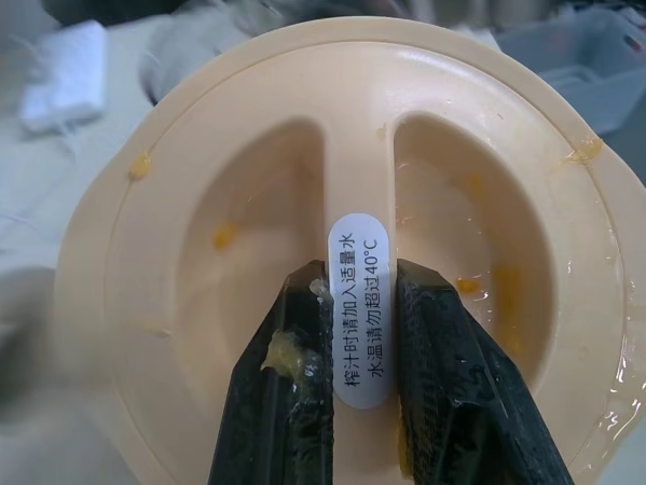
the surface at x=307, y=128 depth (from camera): 105mm
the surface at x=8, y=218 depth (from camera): 426mm
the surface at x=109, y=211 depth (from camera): 103mm
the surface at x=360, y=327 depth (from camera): 88mm
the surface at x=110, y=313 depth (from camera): 98mm
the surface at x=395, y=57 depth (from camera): 112mm
